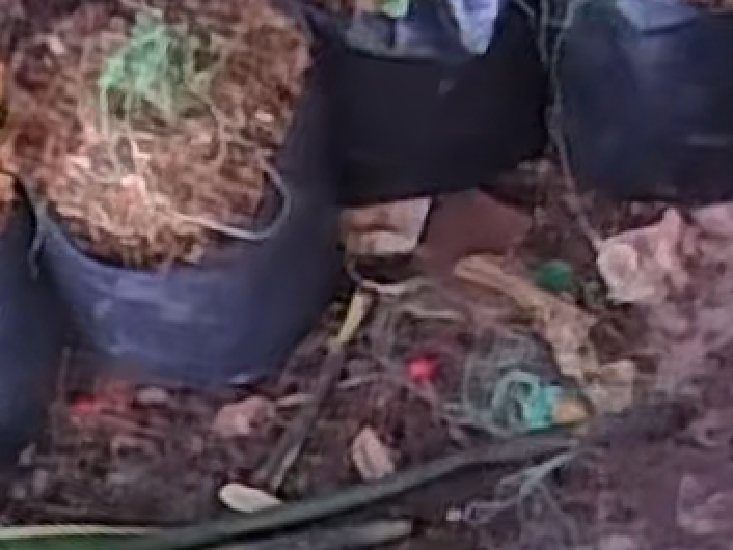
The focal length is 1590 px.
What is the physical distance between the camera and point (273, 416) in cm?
79.2

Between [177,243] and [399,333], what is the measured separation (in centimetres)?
15.9

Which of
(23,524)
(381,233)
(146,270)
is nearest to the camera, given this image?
(146,270)

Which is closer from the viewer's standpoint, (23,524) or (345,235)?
(23,524)

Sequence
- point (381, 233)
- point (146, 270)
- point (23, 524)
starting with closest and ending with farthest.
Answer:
point (146, 270), point (23, 524), point (381, 233)

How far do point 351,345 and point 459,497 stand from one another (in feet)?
0.32

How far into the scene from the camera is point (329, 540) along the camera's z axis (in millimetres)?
752

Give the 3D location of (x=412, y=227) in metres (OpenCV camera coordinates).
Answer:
(0.024, -0.025, 0.836)

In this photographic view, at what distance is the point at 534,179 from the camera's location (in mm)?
836

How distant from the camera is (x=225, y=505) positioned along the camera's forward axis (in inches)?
30.33

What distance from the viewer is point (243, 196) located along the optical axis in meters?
0.69

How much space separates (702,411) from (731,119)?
142 mm

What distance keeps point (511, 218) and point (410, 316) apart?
85mm

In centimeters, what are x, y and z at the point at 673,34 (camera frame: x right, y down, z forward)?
(13.1, -10.3, 68.9)

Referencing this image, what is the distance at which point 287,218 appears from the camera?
26.74 inches

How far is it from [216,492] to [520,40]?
261 millimetres

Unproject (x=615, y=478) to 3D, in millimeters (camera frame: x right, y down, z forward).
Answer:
(120, 98, 763)

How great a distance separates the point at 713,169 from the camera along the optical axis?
78.4 cm

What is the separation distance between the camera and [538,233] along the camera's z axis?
831mm

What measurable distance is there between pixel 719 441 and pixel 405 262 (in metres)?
0.18

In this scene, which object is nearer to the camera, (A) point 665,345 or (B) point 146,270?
(B) point 146,270

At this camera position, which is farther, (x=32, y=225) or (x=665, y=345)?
(x=665, y=345)

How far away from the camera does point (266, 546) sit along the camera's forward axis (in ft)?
2.45
